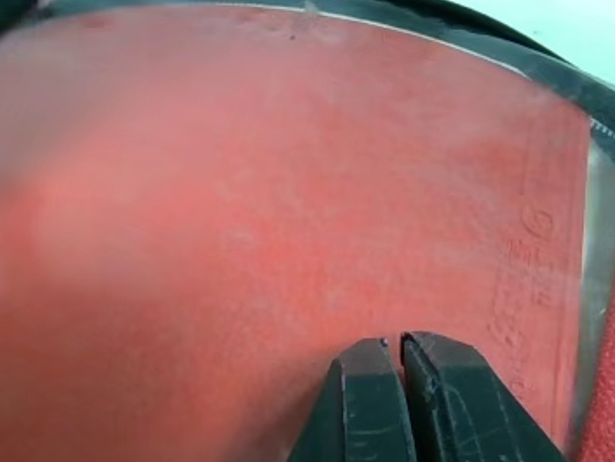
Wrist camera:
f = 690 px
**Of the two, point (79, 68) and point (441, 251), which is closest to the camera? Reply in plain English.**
That's point (441, 251).

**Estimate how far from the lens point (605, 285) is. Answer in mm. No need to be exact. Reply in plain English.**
About 119 millimeters.

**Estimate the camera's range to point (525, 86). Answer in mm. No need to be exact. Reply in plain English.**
Depth: 157 millimeters.

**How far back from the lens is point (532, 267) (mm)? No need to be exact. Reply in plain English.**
That's 121 millimeters.

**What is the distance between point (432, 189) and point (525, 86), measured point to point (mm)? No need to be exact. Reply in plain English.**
Around 42 millimeters.

